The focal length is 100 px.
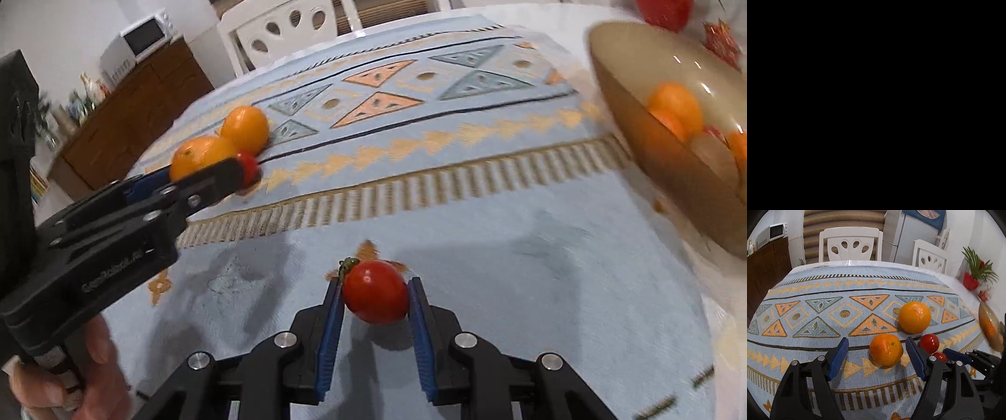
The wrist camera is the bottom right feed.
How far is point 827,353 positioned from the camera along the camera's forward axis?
8.2cm

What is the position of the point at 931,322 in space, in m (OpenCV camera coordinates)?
(0.120, 0.020, 0.192)

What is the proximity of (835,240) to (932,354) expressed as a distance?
0.629m

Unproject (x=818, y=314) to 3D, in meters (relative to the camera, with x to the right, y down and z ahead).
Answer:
(-0.106, 0.001, 0.160)

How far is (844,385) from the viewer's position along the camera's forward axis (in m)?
0.096

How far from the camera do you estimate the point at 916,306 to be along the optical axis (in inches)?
5.83

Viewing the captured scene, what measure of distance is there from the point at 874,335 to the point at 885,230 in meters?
1.453

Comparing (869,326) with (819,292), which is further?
(819,292)

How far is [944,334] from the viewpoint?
6.94 inches

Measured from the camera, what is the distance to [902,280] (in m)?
0.288

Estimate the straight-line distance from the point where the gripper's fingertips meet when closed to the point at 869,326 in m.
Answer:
0.037

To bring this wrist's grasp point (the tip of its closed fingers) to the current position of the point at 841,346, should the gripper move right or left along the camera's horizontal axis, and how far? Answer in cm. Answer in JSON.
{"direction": "left", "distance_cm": 3.7}

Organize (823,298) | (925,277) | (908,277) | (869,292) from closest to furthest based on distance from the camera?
(823,298) → (869,292) → (908,277) → (925,277)

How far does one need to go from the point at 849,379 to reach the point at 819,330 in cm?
9.0

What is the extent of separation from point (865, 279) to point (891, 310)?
0.113 m

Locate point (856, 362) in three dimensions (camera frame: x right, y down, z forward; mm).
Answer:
(-27, 66, 121)

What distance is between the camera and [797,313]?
0.151 metres

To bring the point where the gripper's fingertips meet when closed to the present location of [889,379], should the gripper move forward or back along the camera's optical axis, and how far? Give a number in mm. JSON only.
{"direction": "back", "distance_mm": 20}

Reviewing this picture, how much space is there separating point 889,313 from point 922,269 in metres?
0.434

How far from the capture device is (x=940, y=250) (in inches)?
20.23

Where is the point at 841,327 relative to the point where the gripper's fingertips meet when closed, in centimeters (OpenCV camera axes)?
(-5.6, -1.3, 2.2)

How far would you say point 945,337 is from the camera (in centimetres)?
17.2

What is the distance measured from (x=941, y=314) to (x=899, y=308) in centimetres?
11.9

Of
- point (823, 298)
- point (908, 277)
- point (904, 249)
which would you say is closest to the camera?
point (823, 298)

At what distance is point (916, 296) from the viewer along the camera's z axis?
0.790 feet

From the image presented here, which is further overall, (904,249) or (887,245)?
(887,245)

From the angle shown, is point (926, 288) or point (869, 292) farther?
point (926, 288)
